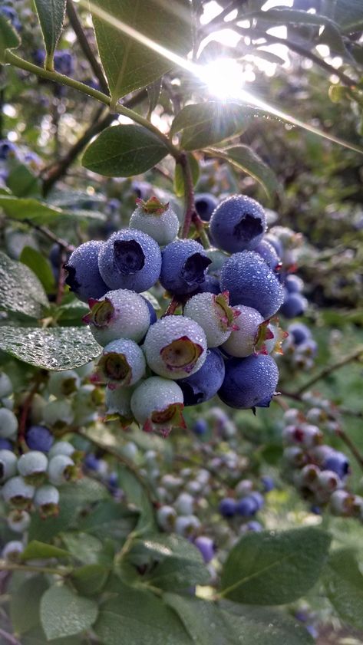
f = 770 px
<question>I'd like the distance from the camera to the pink-tinged calyx at x=181, y=354. Give it in millimeters.</question>
<answer>152</answer>
<question>Length of the straight line joining the unripe green blueberry at x=118, y=317 and the blueberry at x=252, y=283? Give it in millimeters.</question>
<answer>32</answer>
<question>What is the depth value of the blueberry at x=252, y=283? Give it in millimeters.</question>
<answer>166</answer>
<question>what is distance of the purple berry at x=238, y=224 to the camera
Give it in millimeters.</question>
<answer>184</answer>
<question>Find the depth of the unripe green blueberry at x=118, y=317. Give it in millimeters.</question>
<answer>152</answer>
